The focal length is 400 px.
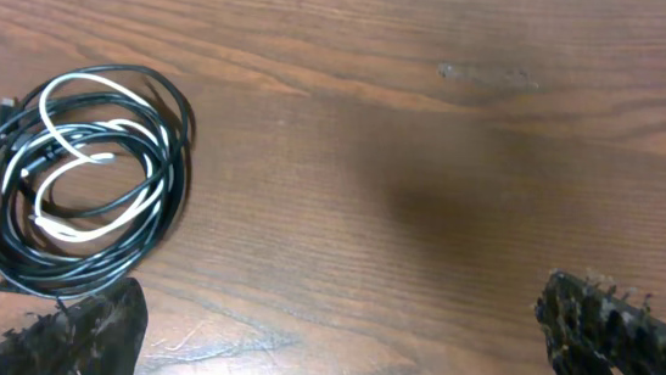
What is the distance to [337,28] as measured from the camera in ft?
1.095

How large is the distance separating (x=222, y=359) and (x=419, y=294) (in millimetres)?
138

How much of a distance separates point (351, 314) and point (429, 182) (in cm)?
11.0

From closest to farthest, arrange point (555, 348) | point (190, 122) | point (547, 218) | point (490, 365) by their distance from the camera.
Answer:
point (555, 348), point (490, 365), point (547, 218), point (190, 122)

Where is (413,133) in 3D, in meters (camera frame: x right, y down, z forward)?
(0.062, -0.042, 0.305)

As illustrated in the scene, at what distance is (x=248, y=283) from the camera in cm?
27.7

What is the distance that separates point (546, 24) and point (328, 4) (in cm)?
18.9

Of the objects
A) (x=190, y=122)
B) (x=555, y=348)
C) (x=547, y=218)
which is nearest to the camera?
(x=555, y=348)

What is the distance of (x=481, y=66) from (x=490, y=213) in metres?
0.124

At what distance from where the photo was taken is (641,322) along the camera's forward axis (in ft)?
0.219

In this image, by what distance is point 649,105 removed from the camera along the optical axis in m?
0.307

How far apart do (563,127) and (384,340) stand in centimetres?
21.1

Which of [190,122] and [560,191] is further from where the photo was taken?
[190,122]

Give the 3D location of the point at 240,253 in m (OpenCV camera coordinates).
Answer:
(-0.066, 0.047, 0.283)

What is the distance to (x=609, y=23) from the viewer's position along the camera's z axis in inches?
13.00

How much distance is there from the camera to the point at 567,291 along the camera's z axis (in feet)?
0.265

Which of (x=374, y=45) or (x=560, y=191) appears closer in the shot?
(x=560, y=191)

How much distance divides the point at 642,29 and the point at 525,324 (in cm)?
27.0

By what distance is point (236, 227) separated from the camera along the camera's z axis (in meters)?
0.288

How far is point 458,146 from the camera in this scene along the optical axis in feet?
0.987

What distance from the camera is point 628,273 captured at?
27.2 cm

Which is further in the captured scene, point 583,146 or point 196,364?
point 583,146

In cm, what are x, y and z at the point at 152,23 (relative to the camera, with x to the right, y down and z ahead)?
(-15.8, -14.3, 34.0)
